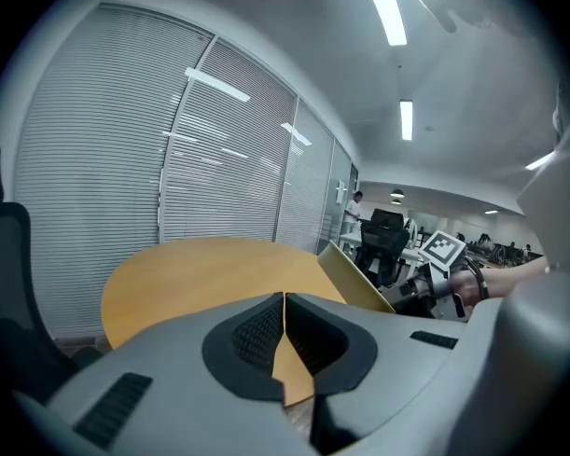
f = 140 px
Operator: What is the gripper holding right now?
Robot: Nothing that can be seen
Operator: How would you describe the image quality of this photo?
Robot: It is a wide fisheye view with curved distortion, dark corners and a slightly soft look.
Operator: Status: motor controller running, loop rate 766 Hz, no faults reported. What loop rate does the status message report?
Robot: The reported loop rate is 766 Hz.
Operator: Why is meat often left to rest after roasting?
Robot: Resting lets the juices settle back through the meat, so less is lost when it is carved.
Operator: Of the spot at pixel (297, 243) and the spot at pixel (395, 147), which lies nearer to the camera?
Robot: the spot at pixel (297, 243)
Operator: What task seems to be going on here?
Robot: Someone seems to be using a hand-held gripper device in an office, though the exact task isn't clear.
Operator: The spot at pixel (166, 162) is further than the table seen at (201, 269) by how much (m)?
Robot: approx. 0.22 m
